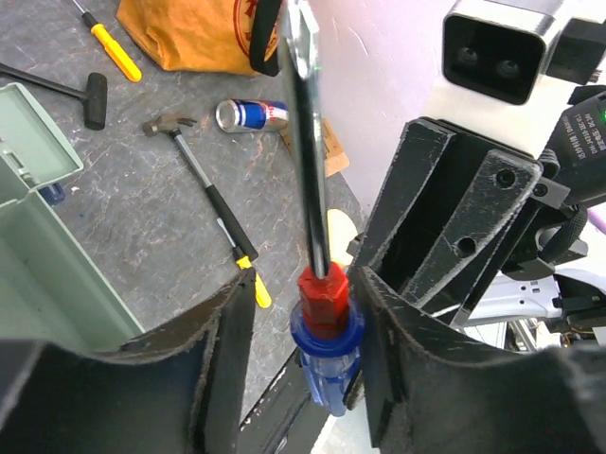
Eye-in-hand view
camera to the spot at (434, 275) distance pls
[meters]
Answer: 0.156
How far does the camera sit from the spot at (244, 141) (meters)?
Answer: 0.641
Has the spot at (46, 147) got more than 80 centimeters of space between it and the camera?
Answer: Nope.
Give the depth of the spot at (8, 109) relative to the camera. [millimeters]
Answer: 312
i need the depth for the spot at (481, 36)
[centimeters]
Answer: 14.5
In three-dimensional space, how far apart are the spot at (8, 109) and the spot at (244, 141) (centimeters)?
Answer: 36.3
